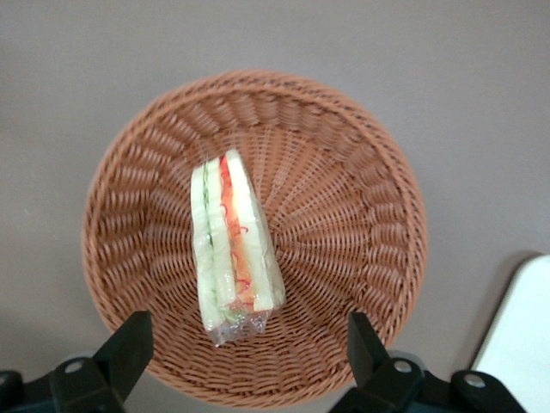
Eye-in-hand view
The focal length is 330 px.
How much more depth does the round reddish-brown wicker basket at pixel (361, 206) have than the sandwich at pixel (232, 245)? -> Roughly 8 cm.
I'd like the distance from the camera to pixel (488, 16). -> Roughly 31 cm.
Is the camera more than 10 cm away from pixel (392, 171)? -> Yep.
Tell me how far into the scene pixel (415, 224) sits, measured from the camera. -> Roughly 28 cm.
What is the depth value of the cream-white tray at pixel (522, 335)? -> Roughly 35 cm.
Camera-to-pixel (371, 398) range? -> Roughly 8 cm.
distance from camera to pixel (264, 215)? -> Roughly 30 cm.
